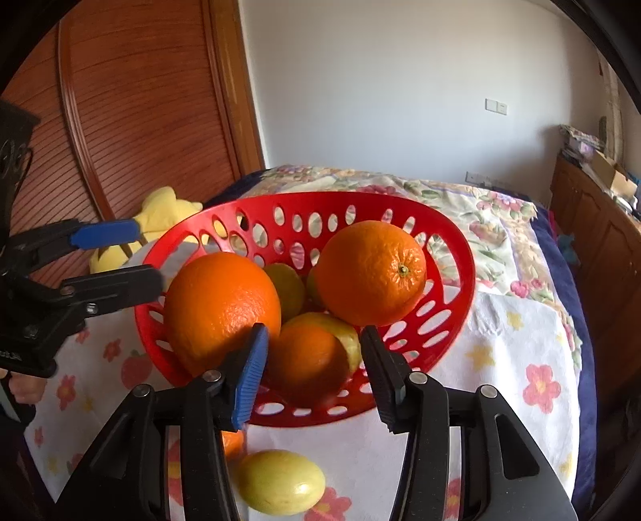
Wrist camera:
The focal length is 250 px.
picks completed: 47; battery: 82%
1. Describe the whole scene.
A red perforated basket of oranges and yellow-green fruit is tipped on a flowered cloth, with a yellow-green fruit lying in front of it. Black gripper jaws reach in from the bottom edge. Behind are a yellow plush toy, a curved wooden panel, a white wall and a wooden cabinet.
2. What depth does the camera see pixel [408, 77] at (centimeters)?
124 centimetres.
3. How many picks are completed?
47 picks
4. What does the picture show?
It shows a black gripper in front of a red basket of fruit on a flowered cloth.
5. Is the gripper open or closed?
The gripper is open.
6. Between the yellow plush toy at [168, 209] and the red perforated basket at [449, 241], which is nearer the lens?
The red perforated basket.
